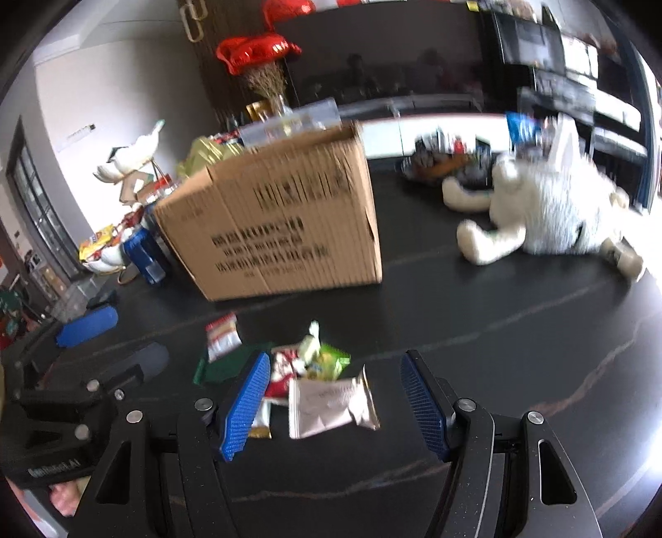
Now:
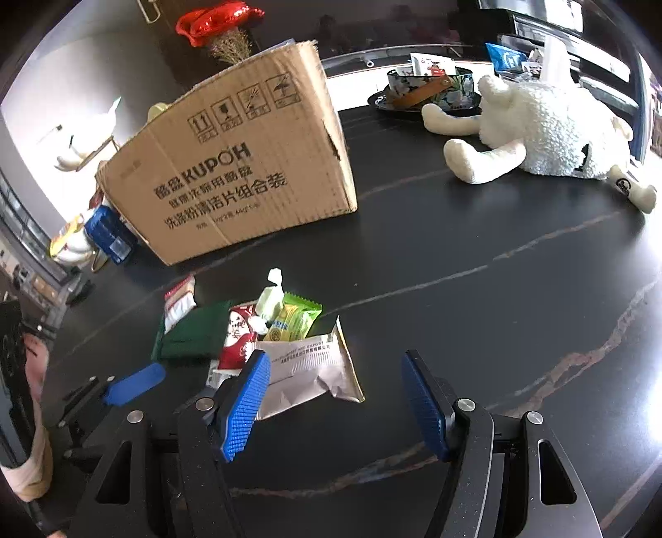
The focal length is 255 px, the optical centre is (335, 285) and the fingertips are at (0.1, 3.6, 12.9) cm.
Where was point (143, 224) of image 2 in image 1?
[194, 262]
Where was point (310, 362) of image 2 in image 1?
[341, 397]
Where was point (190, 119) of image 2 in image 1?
[256, 188]
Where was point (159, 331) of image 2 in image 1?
[202, 359]
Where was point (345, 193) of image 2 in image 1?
[374, 268]
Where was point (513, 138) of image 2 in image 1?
[517, 220]
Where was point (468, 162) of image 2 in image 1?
[475, 246]
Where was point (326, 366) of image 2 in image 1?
[353, 401]
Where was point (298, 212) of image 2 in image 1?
[335, 278]
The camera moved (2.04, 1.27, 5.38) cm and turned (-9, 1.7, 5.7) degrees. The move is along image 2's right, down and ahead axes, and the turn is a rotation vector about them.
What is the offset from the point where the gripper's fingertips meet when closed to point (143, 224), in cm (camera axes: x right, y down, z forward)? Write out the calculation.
In image 1: (194, 262)
Lens distortion: too large to triangulate
Depth ≈ 20.6 cm
Right of the camera ≈ -20.1 cm
Down from the camera ≈ -6.4 cm
From the fingertips = (right, down, depth) - fingertips = (-20.1, -6.4, 20.6) - (0.1, 3.6, 12.9) = (-20.2, -10.0, 7.7) cm
Between the fingers? no
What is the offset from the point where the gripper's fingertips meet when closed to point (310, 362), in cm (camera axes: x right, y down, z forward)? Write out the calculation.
In image 1: (341, 397)
Lens distortion: too large to triangulate
Depth ≈ 12.9 cm
Right of the camera = (x - centre x) * depth / focal length = (310 - 335) * 12.9 / 255 = -1.3 cm
Down from the camera = (y - centre y) * depth / focal length = (362 - 285) * 12.9 / 255 = 3.9 cm
From the fingertips = (right, down, depth) - fingertips = (-1.3, 3.9, 12.9) - (0.1, 3.6, 12.9) = (-1.4, 0.3, 0.0) cm
Between the fingers? yes
